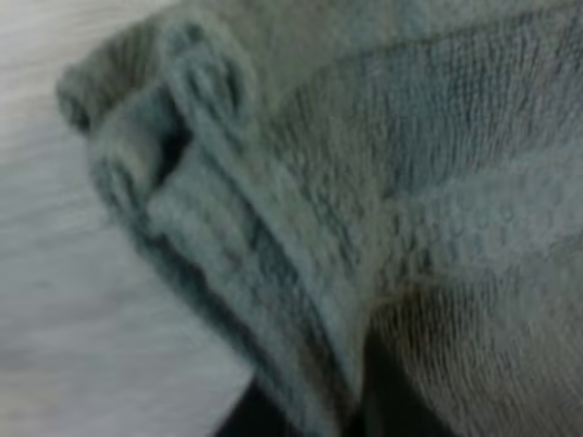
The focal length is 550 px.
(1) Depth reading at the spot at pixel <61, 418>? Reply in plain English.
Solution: It's 10.3 centimeters away.
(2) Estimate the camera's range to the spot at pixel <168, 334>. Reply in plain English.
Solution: About 10.8 centimeters from the camera.
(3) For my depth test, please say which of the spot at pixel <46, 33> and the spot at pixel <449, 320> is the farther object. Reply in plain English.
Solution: It would be the spot at pixel <449, 320>.
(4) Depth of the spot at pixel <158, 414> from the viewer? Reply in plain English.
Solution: It's roughly 11.1 centimeters from the lens.
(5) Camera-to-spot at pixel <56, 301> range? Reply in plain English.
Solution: Looks like 10.0 centimeters.
